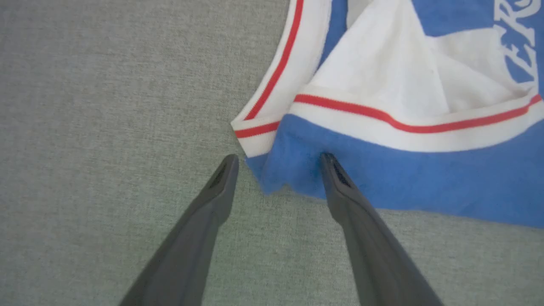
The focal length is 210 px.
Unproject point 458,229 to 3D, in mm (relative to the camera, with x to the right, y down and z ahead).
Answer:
(116, 53, 123)

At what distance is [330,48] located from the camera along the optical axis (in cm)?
12.6

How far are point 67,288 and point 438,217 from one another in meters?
0.23

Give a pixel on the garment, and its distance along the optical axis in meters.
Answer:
(382, 178), 0.109 meters

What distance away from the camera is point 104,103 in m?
0.12

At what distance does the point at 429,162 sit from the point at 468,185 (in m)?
0.03

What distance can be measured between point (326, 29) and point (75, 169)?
17.5 cm

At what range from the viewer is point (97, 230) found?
0.12 meters

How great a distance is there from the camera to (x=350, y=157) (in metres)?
0.10

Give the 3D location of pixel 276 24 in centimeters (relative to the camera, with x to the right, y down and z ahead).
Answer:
(0.4, -7.6, 12.9)

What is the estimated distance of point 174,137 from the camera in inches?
4.78

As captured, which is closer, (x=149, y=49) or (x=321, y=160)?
(x=321, y=160)

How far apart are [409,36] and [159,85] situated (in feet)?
0.48

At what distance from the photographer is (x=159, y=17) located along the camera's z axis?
12.9 centimetres

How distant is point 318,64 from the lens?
124 mm

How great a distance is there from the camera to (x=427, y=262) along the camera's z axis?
122 millimetres
